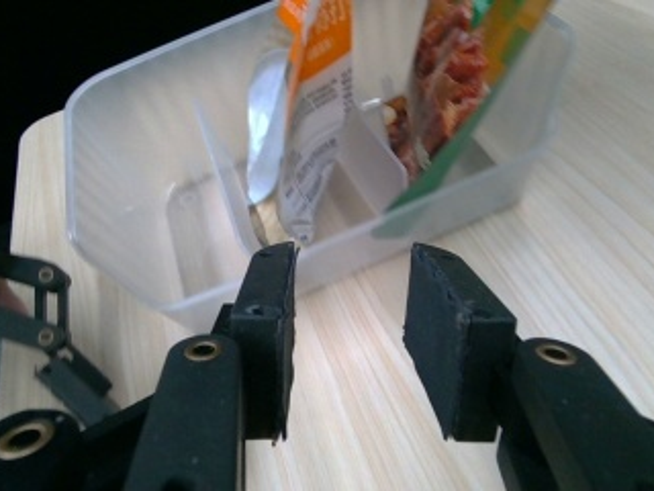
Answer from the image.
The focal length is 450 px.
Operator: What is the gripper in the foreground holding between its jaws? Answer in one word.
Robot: Nothing
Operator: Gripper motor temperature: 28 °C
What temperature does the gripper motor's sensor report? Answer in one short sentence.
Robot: The gripper motor is at 28 °C.
Operator: is the orange-and-white bag at (311, 105) closer than 0.45 meters to the camera
Write 1 for yes and 0 for no.
Robot: 1
Operator: farther from camera: the point at (164, 183) or the point at (462, 107)?
Robot: point at (164, 183)
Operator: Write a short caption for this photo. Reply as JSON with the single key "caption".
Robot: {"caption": "An open robot gripper in front of a divided plastic bin holding snack packages"}
Operator: I'd like the distance from the camera to the point at (475, 140). Answer in m. Number only.
Robot: 0.294
Operator: What depth would a depth sensor at the camera report for the point at (60, 391)? Answer in m. Number only.
Robot: 0.150
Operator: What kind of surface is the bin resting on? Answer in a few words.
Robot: A light wood-grain tabletop
